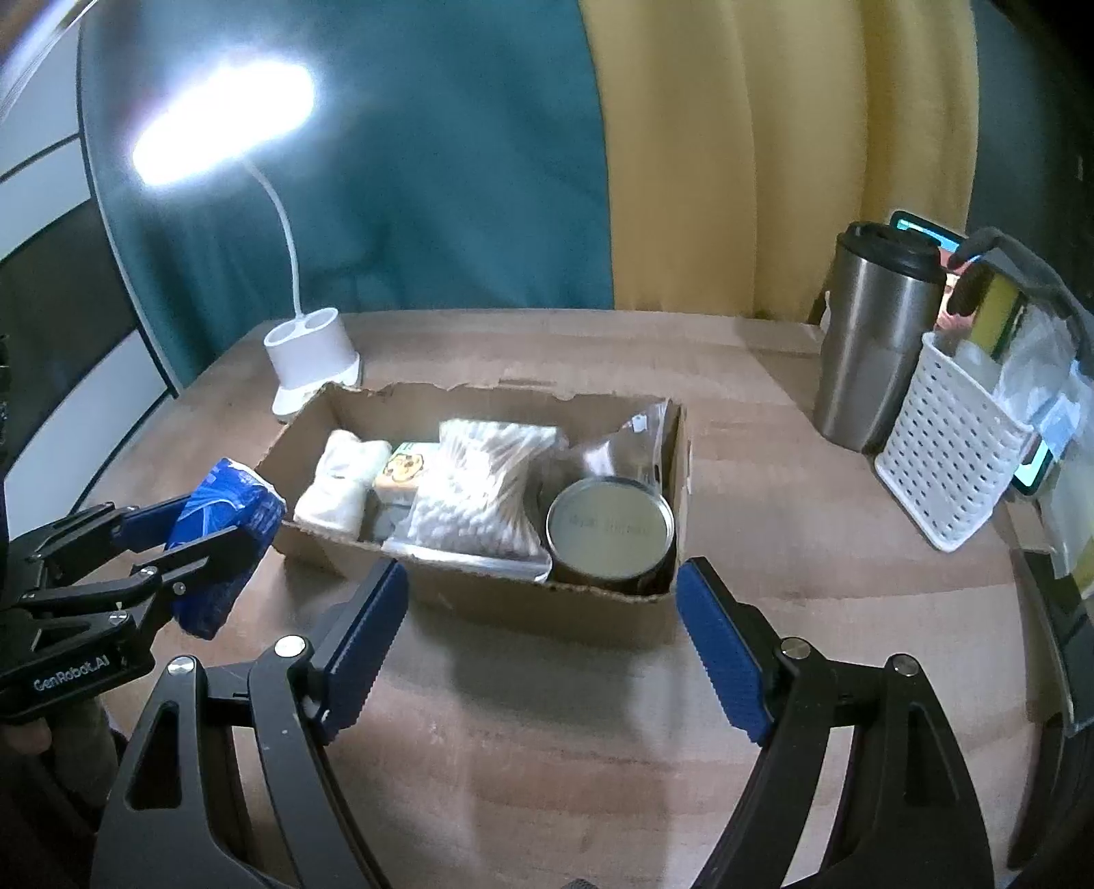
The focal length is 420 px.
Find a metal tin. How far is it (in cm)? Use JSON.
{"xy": [609, 529], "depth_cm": 17.4}
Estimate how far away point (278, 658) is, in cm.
6.4
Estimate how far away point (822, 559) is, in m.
0.209
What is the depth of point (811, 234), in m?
0.348
